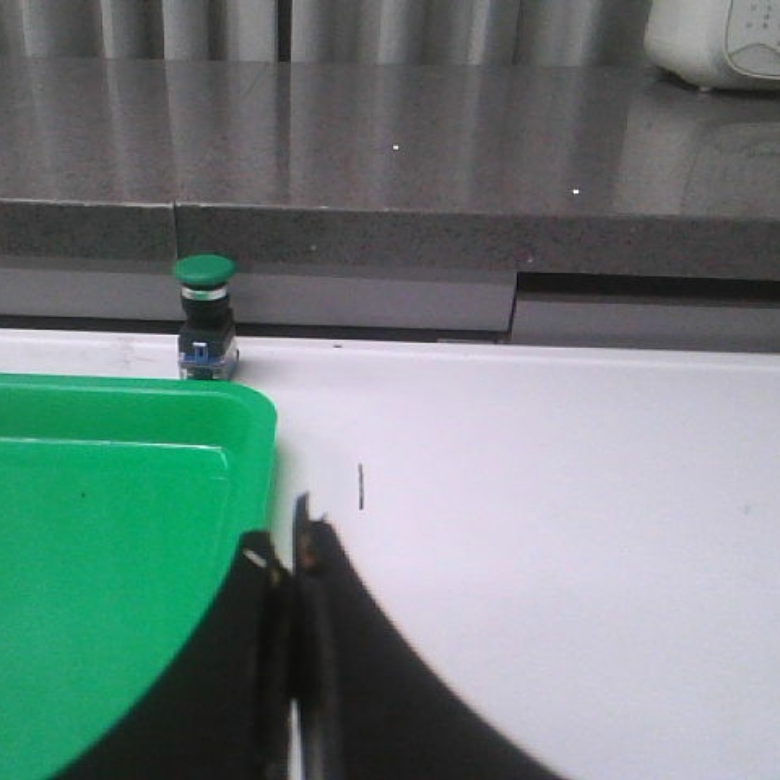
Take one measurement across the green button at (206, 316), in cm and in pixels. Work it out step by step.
Actual size ≈ 3.0 cm
Opposite edges: (184, 317), (233, 316)
Size in pixels = √((233 − 184)² + (317 − 316)²) = 49 px
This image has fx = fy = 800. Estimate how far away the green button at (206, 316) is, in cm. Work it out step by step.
Depth = focal length × actual size / size in pixels = 800 × 3.0 / 49 = 49.0 cm
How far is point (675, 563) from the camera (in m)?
0.36
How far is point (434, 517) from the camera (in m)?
0.39
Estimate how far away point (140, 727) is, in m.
0.07
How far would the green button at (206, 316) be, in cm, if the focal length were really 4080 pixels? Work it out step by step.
Depth = focal length × actual size / size in pixels = 4080 × 3.0 / 49 = 249.8 cm
